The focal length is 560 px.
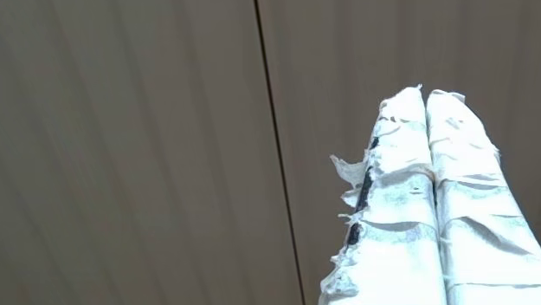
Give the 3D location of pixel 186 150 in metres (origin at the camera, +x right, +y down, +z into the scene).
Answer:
(-0.068, -0.002, 0.497)

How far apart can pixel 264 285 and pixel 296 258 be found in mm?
55

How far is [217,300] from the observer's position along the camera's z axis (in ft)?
2.06

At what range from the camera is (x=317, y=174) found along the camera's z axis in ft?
1.65

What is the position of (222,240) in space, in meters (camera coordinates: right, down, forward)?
(-0.045, 0.085, 0.565)

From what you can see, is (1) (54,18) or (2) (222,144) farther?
(2) (222,144)

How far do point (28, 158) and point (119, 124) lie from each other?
0.09 meters

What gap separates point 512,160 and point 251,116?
234 millimetres

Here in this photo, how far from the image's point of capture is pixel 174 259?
0.59 metres

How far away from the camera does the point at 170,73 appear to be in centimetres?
45.0

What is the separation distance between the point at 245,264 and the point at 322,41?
0.26 metres

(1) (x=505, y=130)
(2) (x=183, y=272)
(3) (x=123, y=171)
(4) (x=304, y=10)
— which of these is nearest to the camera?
(4) (x=304, y=10)

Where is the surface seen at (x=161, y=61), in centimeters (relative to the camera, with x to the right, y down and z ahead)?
(-7.9, -6.8, 44.4)

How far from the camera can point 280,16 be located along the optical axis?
410 millimetres

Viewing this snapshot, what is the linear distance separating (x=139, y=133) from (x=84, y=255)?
0.566 feet

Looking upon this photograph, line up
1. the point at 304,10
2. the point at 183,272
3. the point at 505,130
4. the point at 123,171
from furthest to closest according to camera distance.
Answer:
the point at 183,272 > the point at 123,171 > the point at 505,130 > the point at 304,10

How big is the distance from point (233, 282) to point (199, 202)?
118mm

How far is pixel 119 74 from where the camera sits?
455mm

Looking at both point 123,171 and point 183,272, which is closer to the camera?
point 123,171

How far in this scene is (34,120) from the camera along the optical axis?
1.614ft

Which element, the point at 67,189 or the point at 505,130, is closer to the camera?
the point at 505,130

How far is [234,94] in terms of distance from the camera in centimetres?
45.6

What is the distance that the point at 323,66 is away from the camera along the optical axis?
1.424ft
